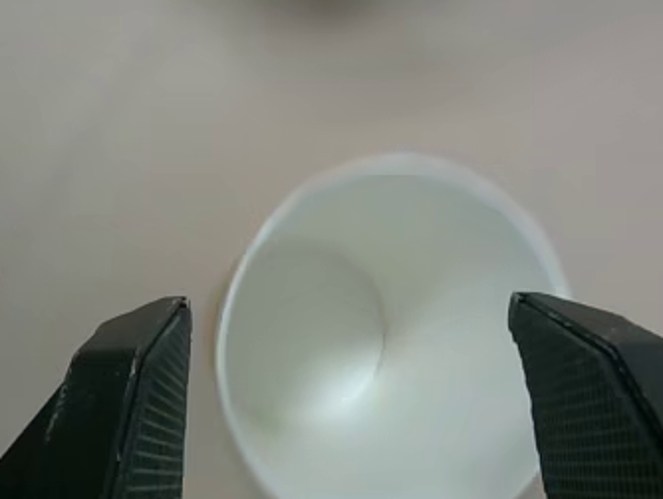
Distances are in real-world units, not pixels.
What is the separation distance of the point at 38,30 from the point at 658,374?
0.197m

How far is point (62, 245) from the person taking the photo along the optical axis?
0.710 ft

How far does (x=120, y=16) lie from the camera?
224 millimetres

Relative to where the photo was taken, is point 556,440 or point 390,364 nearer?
point 556,440

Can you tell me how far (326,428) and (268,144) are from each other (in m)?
0.085

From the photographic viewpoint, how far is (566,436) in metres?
0.088

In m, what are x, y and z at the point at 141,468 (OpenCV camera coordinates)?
(-0.017, 0.020, 0.070)

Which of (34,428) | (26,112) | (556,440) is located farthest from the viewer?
(26,112)

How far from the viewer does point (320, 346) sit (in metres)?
0.232

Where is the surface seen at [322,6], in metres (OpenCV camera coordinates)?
(-0.003, -0.075, 0.241)

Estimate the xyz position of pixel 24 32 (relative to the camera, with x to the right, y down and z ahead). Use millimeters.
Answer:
(-88, -62, 217)

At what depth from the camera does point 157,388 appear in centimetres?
7.9

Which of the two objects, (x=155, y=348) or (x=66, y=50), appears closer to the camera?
(x=155, y=348)

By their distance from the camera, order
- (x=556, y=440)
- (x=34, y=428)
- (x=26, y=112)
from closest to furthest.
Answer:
(x=34, y=428), (x=556, y=440), (x=26, y=112)

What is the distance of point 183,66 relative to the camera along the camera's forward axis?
0.228 m

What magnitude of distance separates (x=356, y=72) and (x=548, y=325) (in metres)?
0.164

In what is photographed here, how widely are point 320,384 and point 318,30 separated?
0.352ft

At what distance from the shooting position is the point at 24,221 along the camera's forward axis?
0.702 ft

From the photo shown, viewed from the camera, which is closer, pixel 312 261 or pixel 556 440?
pixel 556 440

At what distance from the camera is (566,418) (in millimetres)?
88

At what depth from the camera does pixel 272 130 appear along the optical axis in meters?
0.234

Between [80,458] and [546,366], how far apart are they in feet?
0.179
